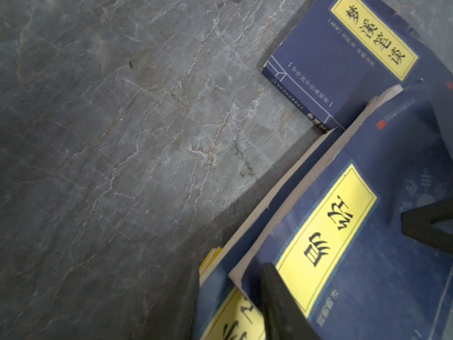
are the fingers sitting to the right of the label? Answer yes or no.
no
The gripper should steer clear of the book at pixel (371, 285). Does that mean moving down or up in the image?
up
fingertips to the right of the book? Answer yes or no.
no
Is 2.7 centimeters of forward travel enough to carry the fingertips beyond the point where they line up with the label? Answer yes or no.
yes
